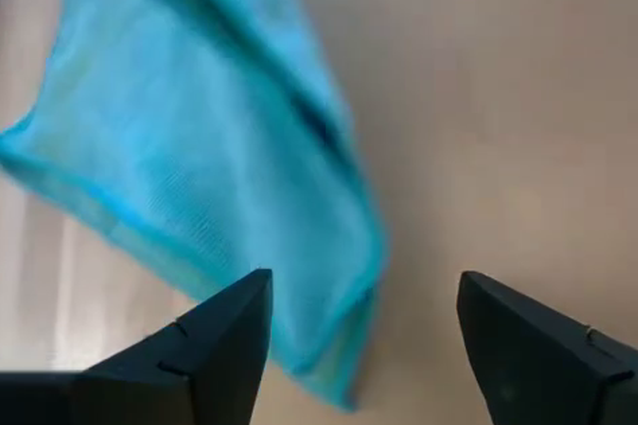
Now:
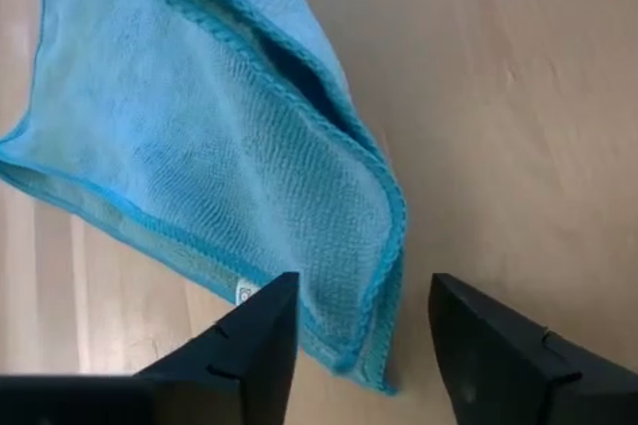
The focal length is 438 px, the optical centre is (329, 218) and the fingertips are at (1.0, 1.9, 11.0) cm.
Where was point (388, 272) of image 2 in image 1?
[363, 297]
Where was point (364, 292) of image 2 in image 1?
[337, 316]
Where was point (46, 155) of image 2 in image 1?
[49, 152]
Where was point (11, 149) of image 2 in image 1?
[13, 144]
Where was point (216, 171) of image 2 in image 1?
[215, 192]
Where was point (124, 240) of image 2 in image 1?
[116, 243]
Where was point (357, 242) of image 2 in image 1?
[336, 269]
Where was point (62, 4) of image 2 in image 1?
[82, 16]
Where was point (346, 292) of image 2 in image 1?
[321, 315]
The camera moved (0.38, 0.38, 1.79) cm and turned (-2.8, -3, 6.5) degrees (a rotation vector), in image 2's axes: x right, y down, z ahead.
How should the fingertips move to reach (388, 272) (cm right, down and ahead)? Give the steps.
Same point in image 1: (363, 297)
Lens distortion: small
Without the rotation = (363, 297) rotated by (2.8, 3, -6.5) degrees = (393, 270)
Shift in x = 393 - 388 = 5 px, too small to triangulate
Estimated depth: about 11.5 cm
Right of the camera = (x - centre x) * depth / focal length = (388 - 329) * 11.5 / 438 = 1.5 cm
Down from the camera = (y - centre y) * depth / focal length = (272 - 218) * 11.5 / 438 = 1.4 cm
Offset = (right, down, depth) - fingertips = (1.5, 1.4, 11.5) - (1.0, 1.9, 11.0) = (0.5, -0.5, 0.5) cm
Is that point where the fingertips would close? maybe
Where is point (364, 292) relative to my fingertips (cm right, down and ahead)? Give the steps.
Same point in image 1: (337, 316)
Lens distortion: small
Without the rotation = (337, 316) rotated by (2.8, 3, -6.5) degrees = (370, 291)
Shift in x = 370 - 364 = 6 px, too small to triangulate
Estimated depth: about 11.9 cm
Right of the camera = (x - centre x) * depth / focal length = (364 - 329) * 11.9 / 438 = 1.0 cm
Down from the camera = (y - centre y) * depth / focal length = (292 - 218) * 11.9 / 438 = 2.0 cm
Offset = (right, down, depth) - fingertips = (1.0, 2.0, 11.9) - (1.0, 1.9, 11.0) = (0.0, 0.1, 0.9) cm
Is that point where the fingertips would close? maybe
